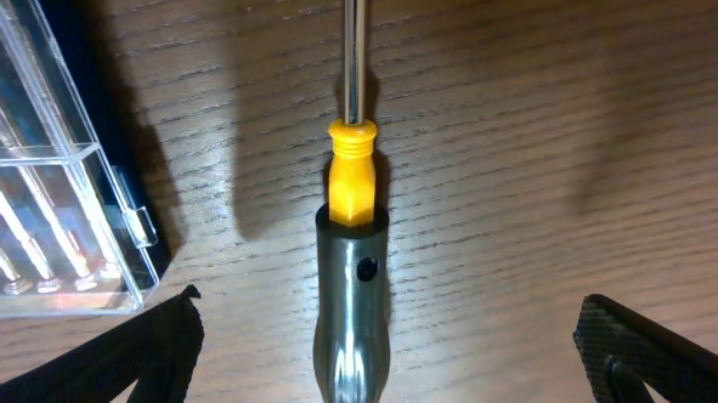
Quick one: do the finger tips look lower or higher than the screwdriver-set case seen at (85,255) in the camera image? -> Lower.
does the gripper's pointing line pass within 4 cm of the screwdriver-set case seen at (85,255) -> No.
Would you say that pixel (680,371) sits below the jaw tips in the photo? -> Yes.
